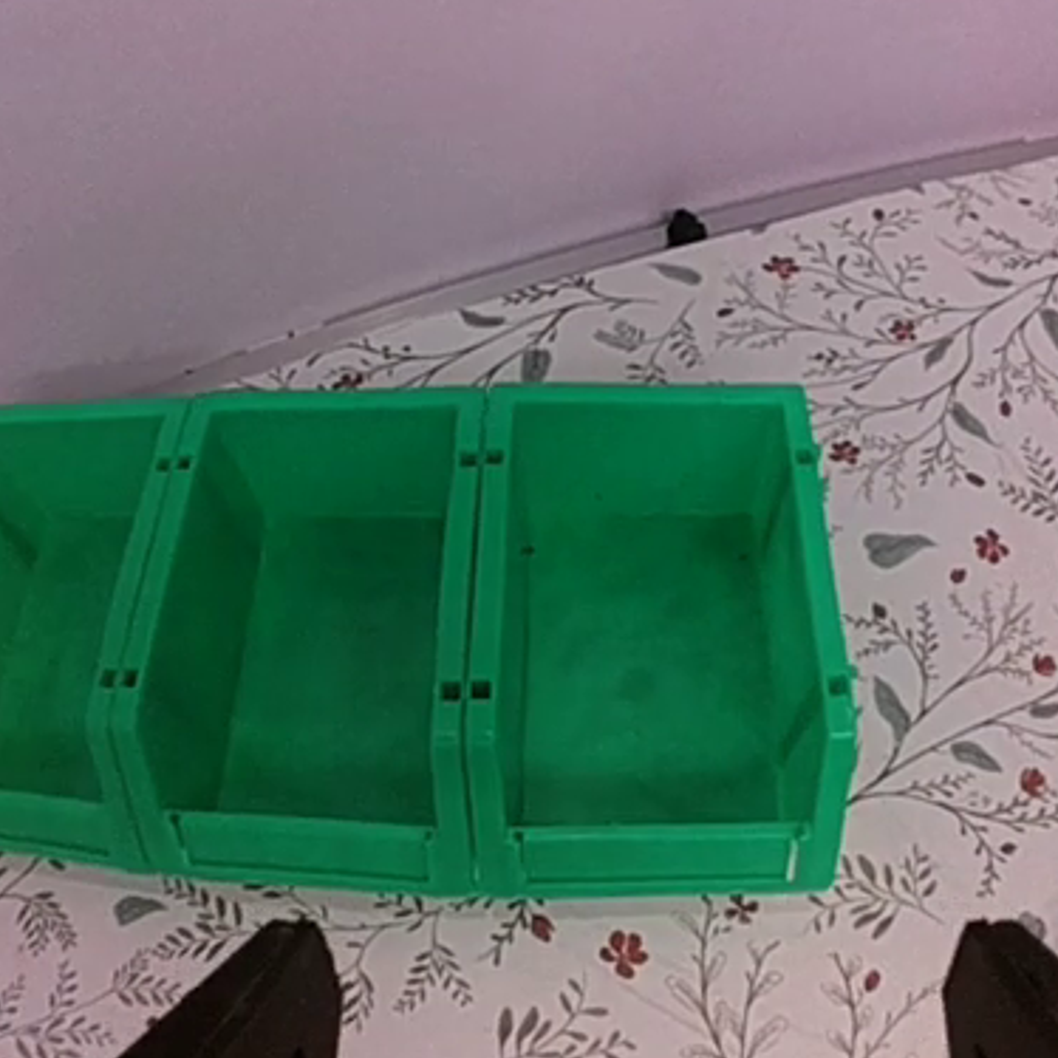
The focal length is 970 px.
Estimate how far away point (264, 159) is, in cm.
41.5
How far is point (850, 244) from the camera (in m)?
0.525
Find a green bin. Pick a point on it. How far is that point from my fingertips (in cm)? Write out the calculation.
Where the fingertips would meet: pixel (642, 975), depth ~ 9.4 cm
Green bin: pixel (657, 683), depth ~ 37.6 cm
Forward = object depth - fingertip depth = 37.6 - 9.4 = 28.2 cm
Right of the fingertips ~ 0.7 cm
Down from the fingertips ~ 2.5 cm
Distance = sqrt(forward**2 + right**2 + down**2) = sqrt(28.2**2 + 0.7**2 + 2.5**2) = 28.3 cm
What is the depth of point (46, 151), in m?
0.357
